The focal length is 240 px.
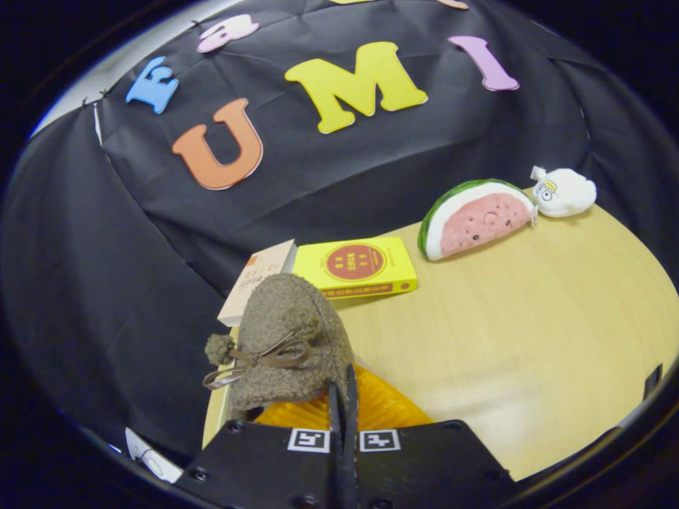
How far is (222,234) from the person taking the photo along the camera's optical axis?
0.834 metres

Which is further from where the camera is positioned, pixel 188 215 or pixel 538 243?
pixel 188 215

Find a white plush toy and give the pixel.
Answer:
(564, 192)

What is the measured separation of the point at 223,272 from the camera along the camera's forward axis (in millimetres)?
942

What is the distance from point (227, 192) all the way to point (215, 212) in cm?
10.3

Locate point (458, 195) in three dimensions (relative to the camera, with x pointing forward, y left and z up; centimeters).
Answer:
(45.8, -25.7, 14.9)

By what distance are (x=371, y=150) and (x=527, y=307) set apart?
2.072 feet

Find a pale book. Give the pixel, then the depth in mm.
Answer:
[252,279], 596 mm

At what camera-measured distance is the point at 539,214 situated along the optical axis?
0.485 metres

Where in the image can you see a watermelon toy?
(474, 217)

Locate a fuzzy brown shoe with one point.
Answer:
(285, 343)

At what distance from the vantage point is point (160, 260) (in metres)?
0.750

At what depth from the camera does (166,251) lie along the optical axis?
77.8cm

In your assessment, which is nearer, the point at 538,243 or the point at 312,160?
the point at 538,243

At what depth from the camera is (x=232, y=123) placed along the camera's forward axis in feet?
1.964

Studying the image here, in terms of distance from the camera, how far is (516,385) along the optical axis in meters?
0.217

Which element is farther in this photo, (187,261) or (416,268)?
(187,261)

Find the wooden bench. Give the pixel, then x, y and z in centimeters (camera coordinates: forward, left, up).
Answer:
(524, 324), at (29.4, -31.2, -13.4)

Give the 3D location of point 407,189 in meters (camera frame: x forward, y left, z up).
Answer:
(0.730, -0.218, 0.244)

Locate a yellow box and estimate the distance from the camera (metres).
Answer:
(356, 267), 0.508 metres

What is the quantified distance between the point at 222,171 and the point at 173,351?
0.809m

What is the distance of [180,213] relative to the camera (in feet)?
2.475

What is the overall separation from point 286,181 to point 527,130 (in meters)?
0.896
